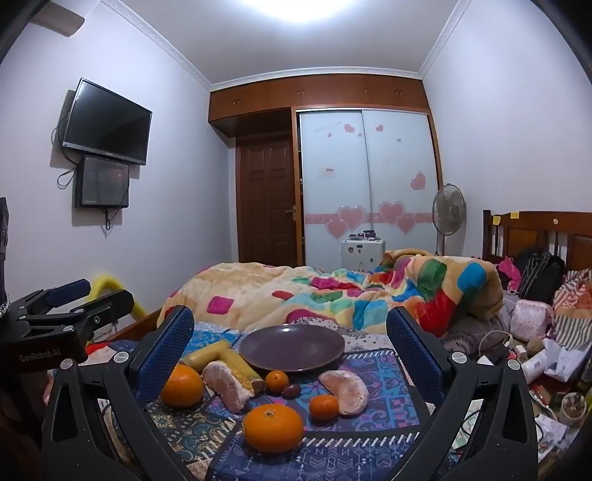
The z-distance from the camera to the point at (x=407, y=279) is 2.7ft.
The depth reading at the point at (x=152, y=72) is 4.0ft.
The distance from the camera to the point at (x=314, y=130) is 7.1ft.
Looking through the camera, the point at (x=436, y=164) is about 6.3ft away.
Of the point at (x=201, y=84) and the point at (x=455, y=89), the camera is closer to the point at (x=455, y=89).
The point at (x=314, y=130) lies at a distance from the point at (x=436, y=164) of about 4.4ft.
